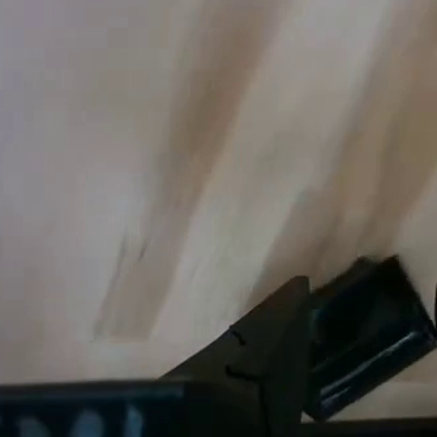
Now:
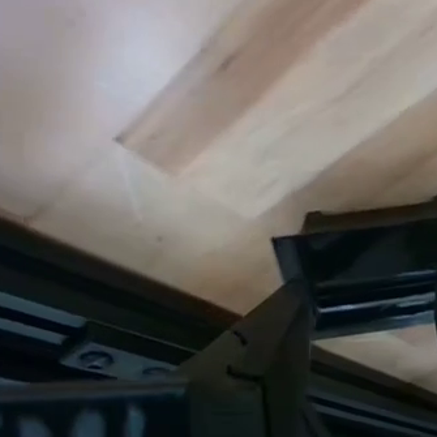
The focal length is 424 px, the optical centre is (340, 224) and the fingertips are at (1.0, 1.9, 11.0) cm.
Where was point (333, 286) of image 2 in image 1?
[323, 367]
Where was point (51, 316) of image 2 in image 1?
out of view
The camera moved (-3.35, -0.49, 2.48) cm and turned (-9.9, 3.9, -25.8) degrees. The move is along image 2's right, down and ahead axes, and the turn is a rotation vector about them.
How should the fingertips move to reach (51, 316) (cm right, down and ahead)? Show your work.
Same point in image 1: out of view, so can't triangulate
Depth ≈ 11.9 cm
Right of the camera = (x − centre x) × depth ÷ focal length = (51 − 340) × 11.9 ÷ 424 = -8.1 cm
Down from the camera = (y − centre y) × depth ÷ focal length = (316 − 224) × 11.9 ÷ 424 = 2.6 cm
Offset = (right, down, depth) − fingertips = (-8.1, 2.6, 11.9) − (1.0, 1.9, 11.0) = (-9.1, 0.7, 0.9) cm
Would the fingertips close on that exact spot? no
